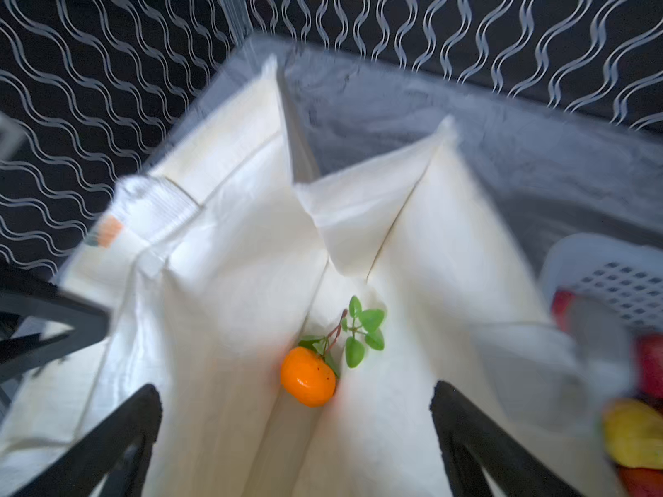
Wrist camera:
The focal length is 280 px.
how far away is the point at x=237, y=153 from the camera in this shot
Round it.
6 inches

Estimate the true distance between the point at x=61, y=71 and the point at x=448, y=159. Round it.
22 inches

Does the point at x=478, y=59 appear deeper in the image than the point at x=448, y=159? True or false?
true

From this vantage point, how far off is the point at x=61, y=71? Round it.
14 inches

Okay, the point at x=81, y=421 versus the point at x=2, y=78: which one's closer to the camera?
the point at x=81, y=421

